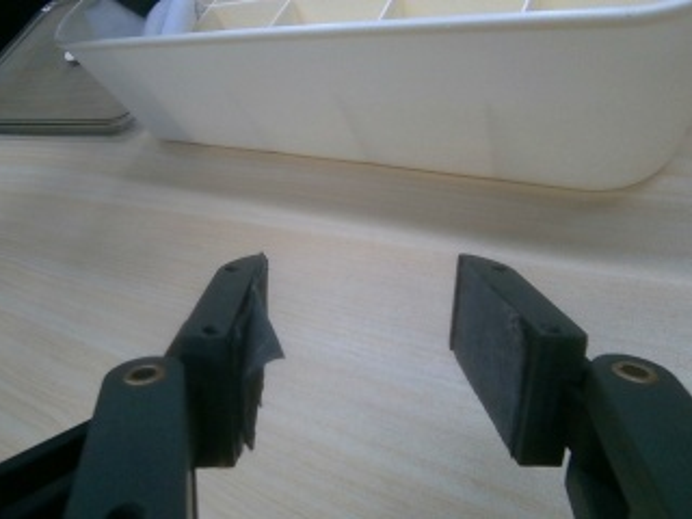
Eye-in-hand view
(1) how far away is the table seen at [24, 269] from the box seen at [466, 98]
Say it as you would aloud.
Solution: ten inches
(2) Give me the range from the camera to the box seen at [466, 98]. Say it as you would aloud.
Solution: six inches
(3) Camera distance of the table seen at [24, 269]? Say it as you would aloud.
Solution: ten inches
(4) Depth estimate for point [688, 221], please. Say it as you would aloud.
Solution: six inches
